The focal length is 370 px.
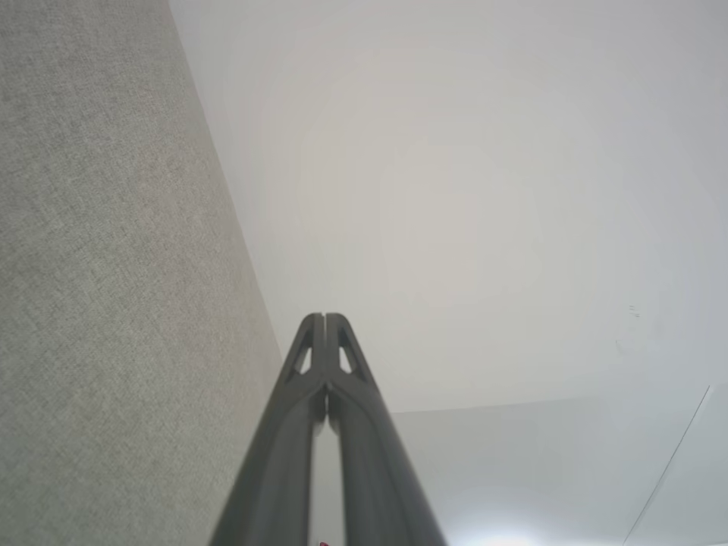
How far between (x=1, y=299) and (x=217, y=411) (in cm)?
18.3

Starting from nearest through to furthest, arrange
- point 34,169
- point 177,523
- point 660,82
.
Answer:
point 34,169, point 177,523, point 660,82

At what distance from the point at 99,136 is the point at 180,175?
0.089m

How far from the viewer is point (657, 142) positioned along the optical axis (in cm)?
47.3

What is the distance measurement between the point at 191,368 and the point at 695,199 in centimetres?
64.2

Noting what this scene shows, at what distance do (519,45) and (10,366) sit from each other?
0.548m

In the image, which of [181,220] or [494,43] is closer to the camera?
[181,220]

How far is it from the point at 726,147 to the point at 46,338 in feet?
2.294

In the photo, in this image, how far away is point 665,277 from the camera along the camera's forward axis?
577 mm

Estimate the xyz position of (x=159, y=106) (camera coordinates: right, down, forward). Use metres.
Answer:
(-0.156, -0.127, 0.263)

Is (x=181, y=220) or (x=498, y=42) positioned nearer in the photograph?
(x=181, y=220)

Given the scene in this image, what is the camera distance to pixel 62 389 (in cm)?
15.3

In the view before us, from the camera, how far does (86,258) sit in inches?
6.83

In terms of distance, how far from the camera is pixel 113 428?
0.179 metres

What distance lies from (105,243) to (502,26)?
0.481m

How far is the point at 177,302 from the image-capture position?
249mm

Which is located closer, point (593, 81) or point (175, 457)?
point (175, 457)

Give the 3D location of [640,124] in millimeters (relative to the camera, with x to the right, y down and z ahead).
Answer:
(336, -181, 462)

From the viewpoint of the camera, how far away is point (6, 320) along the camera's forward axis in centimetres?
13.1

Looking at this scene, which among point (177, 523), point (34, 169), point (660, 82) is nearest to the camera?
point (34, 169)

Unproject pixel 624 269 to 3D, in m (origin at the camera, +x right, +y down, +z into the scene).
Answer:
(0.389, -0.005, 0.579)

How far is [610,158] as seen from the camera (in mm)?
496

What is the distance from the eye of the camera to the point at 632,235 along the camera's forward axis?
549 mm
